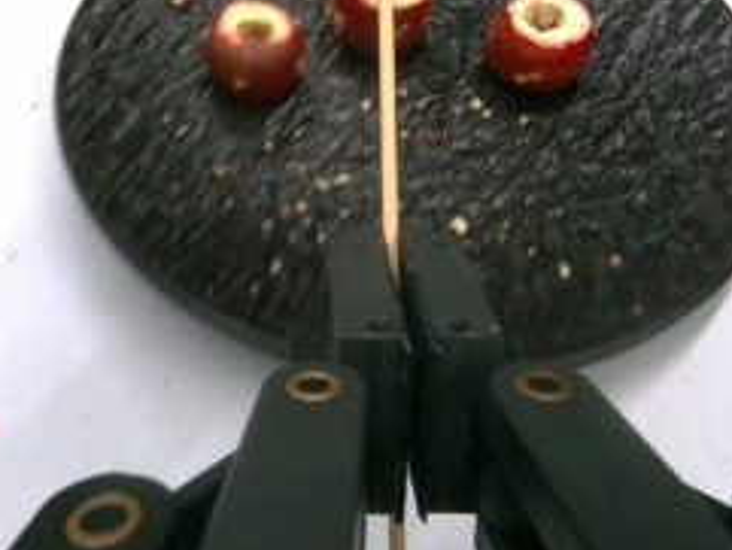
Of the spot at pixel x=350, y=390 and the black plate at x=621, y=229, the more remote from the camera is the black plate at x=621, y=229.
The distance between the lens and the spot at pixel x=563, y=107 is 20.5 centimetres.
The camera is separated from the spot at pixel x=341, y=138 by 19.3 centimetres.
The Euclidean distance from the black plate at x=621, y=229 to the spot at pixel x=530, y=162 measures 3.3 centimetres.
